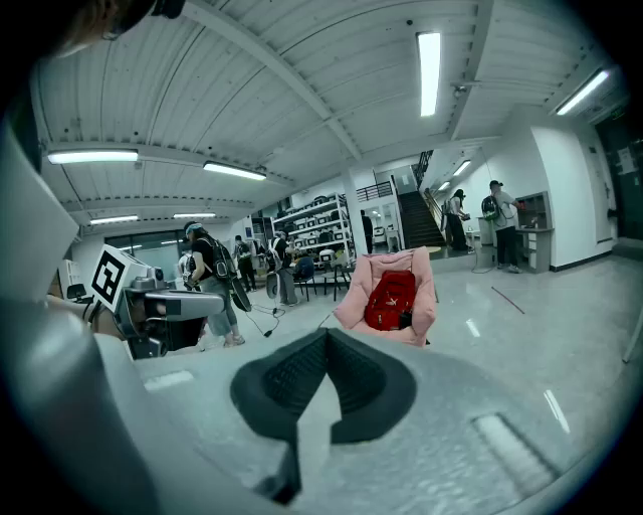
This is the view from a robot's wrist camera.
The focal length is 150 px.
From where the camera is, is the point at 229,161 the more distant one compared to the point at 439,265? No
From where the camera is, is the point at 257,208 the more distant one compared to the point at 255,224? No
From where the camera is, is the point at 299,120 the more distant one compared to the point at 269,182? No
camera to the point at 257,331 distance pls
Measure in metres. 2.09 meters
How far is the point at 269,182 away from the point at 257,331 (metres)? 3.67 meters
